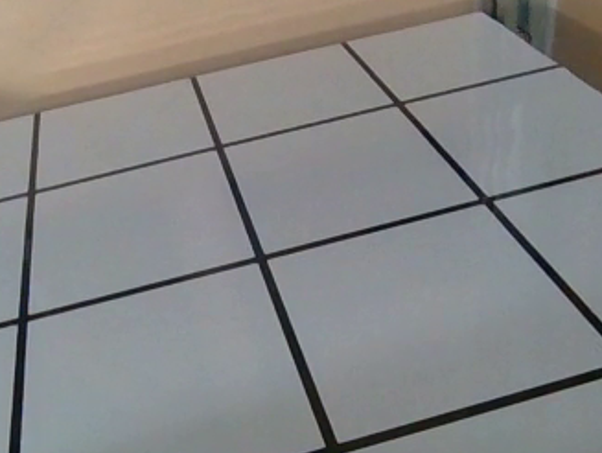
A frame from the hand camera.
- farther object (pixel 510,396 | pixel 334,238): Pixel 334,238
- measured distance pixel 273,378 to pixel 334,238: 80 mm
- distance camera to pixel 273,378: 251 mm
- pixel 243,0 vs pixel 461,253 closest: Pixel 461,253
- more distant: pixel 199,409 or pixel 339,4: Pixel 339,4
